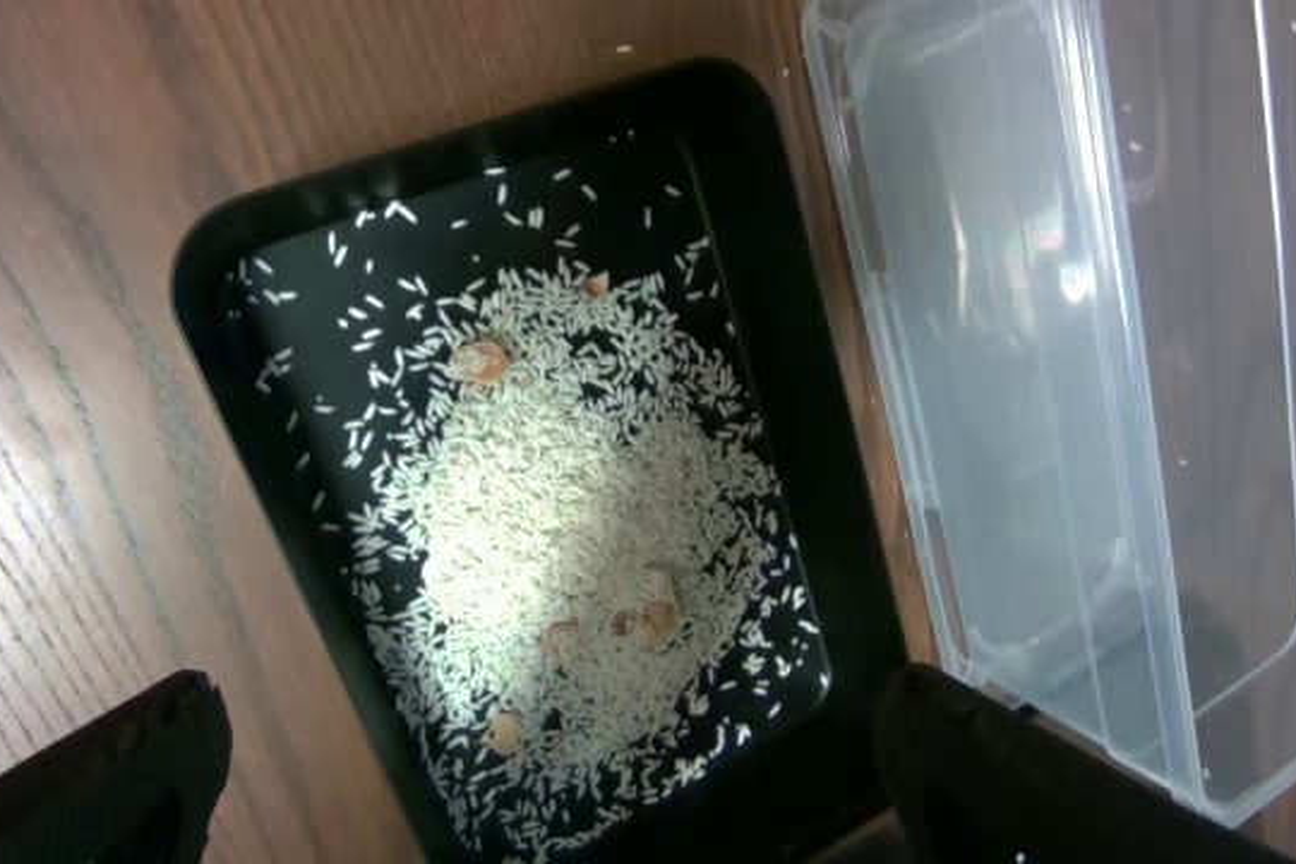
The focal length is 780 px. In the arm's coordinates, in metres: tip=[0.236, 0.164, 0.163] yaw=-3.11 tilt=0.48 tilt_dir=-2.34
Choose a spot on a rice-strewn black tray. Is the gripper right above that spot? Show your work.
Rice-strewn black tray: pixel (675, 130)
Spot straight below the gripper: (359, 467)
Error right in the picture ≈ 0.111 m
Error up in the picture ≈ 0.117 m
Picture right, in the arm's axes = (cos(yaw), sin(yaw)) = (cos(-3.11), sin(-3.11)) = (-1.000, -0.032)
Picture up, in the arm's axes = (-sin(yaw), cos(yaw)) = (0.032, -1.000)
Move = error right · picture right + error up · picture up = 0.111 · (-1.000, -0.032) + 0.117 · (0.032, -1.000) = (-0.107, -0.121) m
Goal = tip + move = (0.236, 0.164) + (-0.107, -0.121) = (0.129, 0.043) m
Length of the move = √((-0.107)² + (-0.121)²) = 0.162 m
Lined up (within 0.02 m)? 0.162 ≥ 0.02, so no
